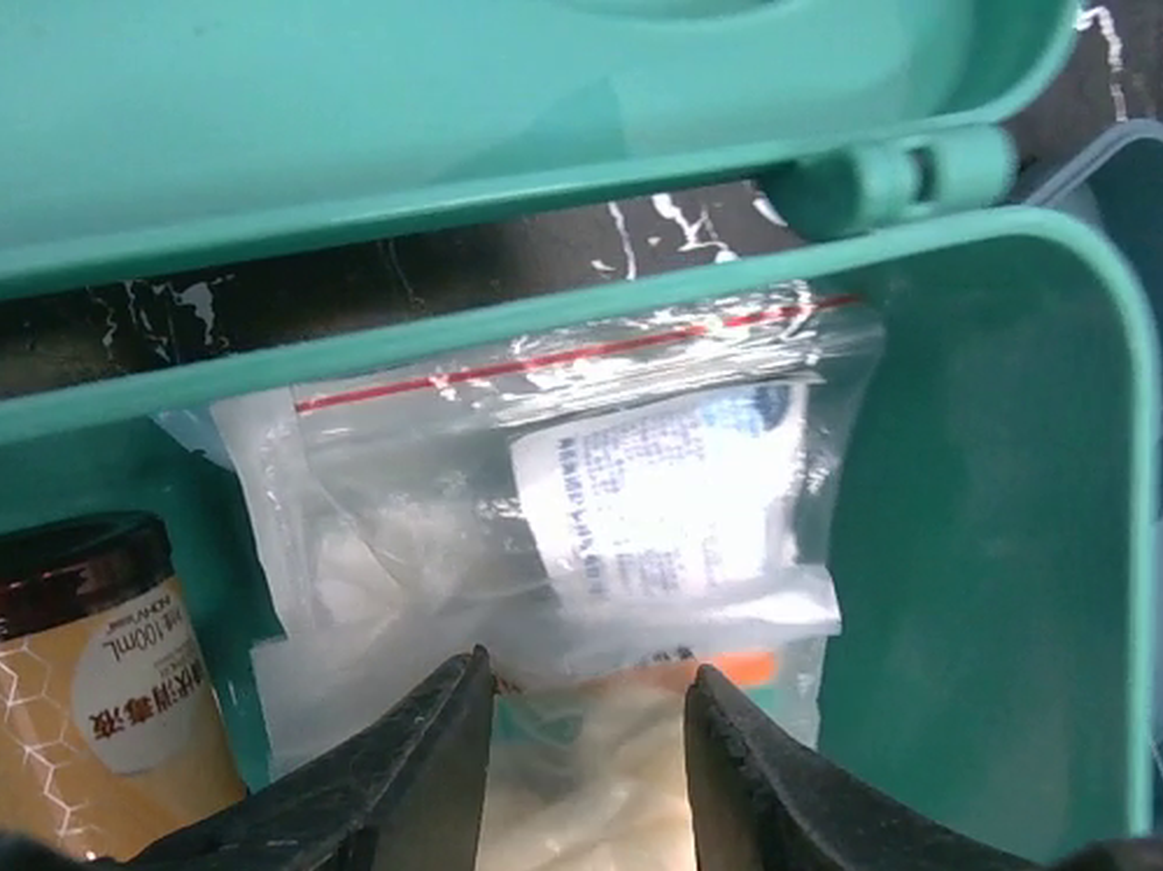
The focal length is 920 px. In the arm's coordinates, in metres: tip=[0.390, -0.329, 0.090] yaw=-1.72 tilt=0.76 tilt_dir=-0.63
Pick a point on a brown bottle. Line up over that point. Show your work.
Brown bottle: at (87, 702)
Spot straight below the gripper: (582, 681)
Gap right in the image: about -0.074 m
Gap up in the image: about -0.003 m
Image right, in the arm's axes = (cos(yaw), sin(yaw)) = (cos(-1.72), sin(-1.72)) = (-0.149, -0.989)
Image up, in the arm's axes = (-sin(yaw), cos(yaw)) = (0.989, -0.149)
Move = gap right * image right + gap up * image up = -0.074 * (-0.149, -0.989) + (-0.003) * (0.989, -0.149) = (0.008, 0.074) m
New position = tip + move = (0.390, -0.329) + (0.008, 0.074) = (0.398, -0.255) m
Length of the move = sqrt(0.008^2 + 0.074^2) = 0.074 m
Lined up before the move (within 0.02 m)? 0.074 >= 0.02, so no
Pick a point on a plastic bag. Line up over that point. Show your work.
Plastic bag: at (658, 490)
Spot straight below the gripper: (582, 681)
Gap right in the image: about 0.007 m
Gap up in the image: about 0.031 m
Image right, in the arm's axes = (cos(yaw), sin(yaw)) = (cos(-1.72), sin(-1.72)) = (-0.149, -0.989)
Image up, in the arm's axes = (-sin(yaw), cos(yaw)) = (0.989, -0.149)
Move = gap right * image right + gap up * image up = 0.007 * (-0.149, -0.989) + 0.031 * (0.989, -0.149) = (0.030, -0.012) m
New position = tip + move = (0.390, -0.329) + (0.030, -0.012) = (0.420, -0.341) m
Length of the move = sqrt(0.030^2 + (-0.012)^2) = 0.032 m
Lined up before the move (within 0.02 m)? 0.032 >= 0.02, so no
